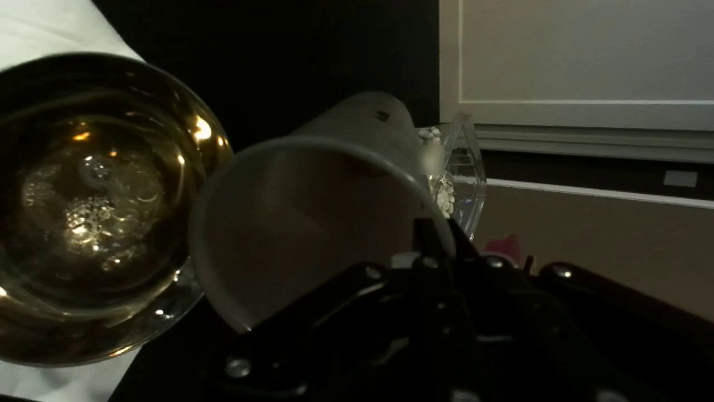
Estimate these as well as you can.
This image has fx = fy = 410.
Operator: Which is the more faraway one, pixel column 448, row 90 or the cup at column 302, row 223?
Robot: pixel column 448, row 90
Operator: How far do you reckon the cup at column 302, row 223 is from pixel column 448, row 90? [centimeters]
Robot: 191.7cm
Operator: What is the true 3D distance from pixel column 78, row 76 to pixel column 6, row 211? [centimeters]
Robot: 6.3cm
